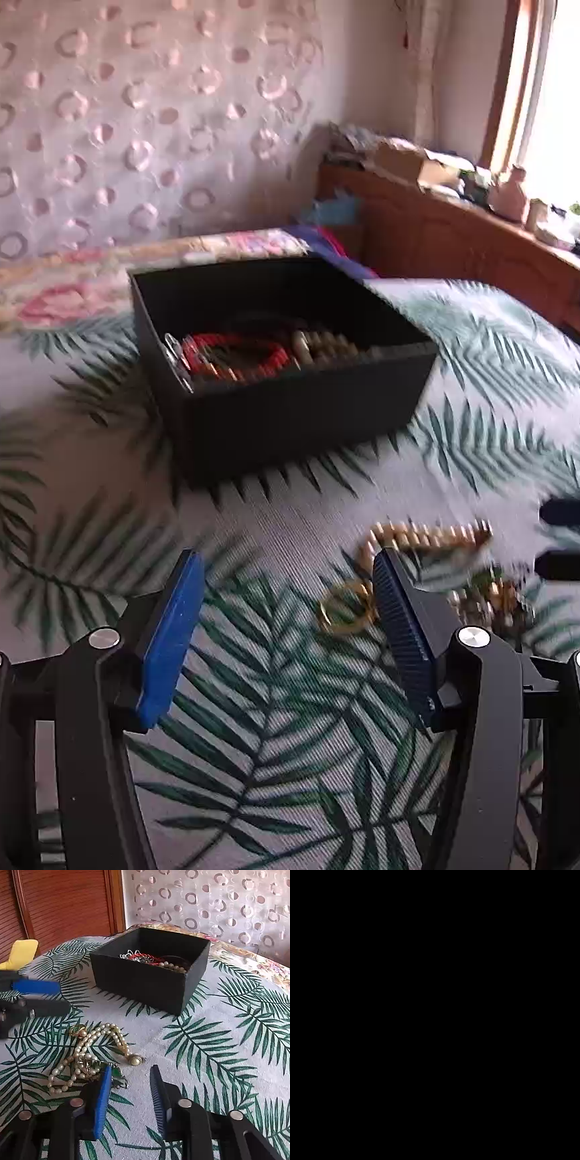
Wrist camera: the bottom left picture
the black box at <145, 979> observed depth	186 mm
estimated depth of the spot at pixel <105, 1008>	210 mm
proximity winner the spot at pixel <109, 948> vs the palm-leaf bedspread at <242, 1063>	the palm-leaf bedspread at <242, 1063>
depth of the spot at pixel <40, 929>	743 mm
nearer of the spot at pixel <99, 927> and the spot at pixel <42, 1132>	the spot at pixel <42, 1132>
